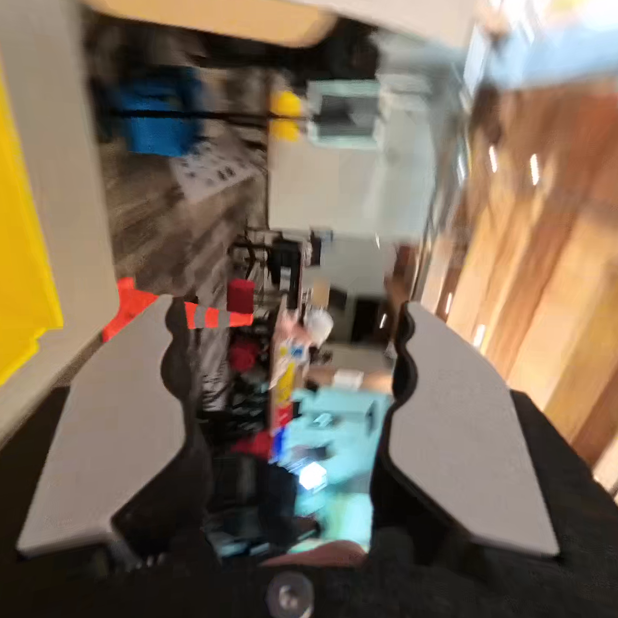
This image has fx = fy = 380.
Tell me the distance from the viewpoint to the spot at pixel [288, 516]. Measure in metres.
2.76 metres
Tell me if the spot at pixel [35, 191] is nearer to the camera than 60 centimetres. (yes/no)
yes
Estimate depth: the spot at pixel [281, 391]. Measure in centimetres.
321 centimetres
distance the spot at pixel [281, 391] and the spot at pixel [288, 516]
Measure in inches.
37 inches
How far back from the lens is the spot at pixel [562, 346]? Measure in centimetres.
358 centimetres
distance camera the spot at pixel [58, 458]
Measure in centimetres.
7 centimetres
